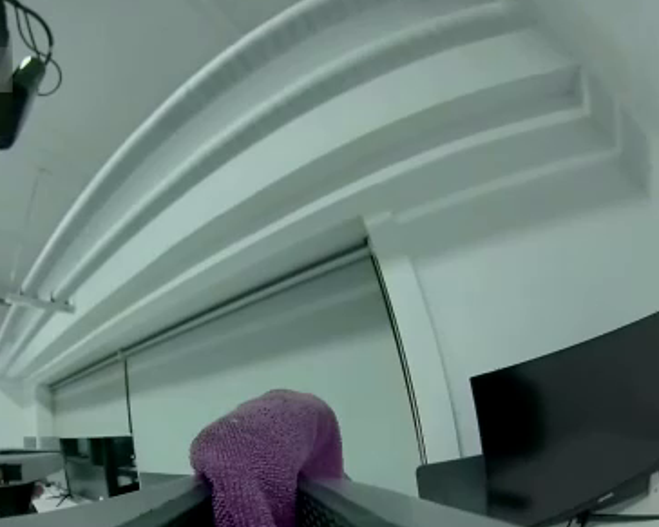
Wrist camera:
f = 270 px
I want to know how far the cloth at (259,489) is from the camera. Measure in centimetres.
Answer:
approx. 6.8 centimetres
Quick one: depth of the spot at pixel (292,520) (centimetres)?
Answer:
approx. 6.9 centimetres
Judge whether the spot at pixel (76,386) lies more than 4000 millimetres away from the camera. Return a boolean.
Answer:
false
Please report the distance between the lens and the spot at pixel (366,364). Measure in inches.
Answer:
approx. 38.8 inches
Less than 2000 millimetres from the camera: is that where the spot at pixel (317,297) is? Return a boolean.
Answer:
true
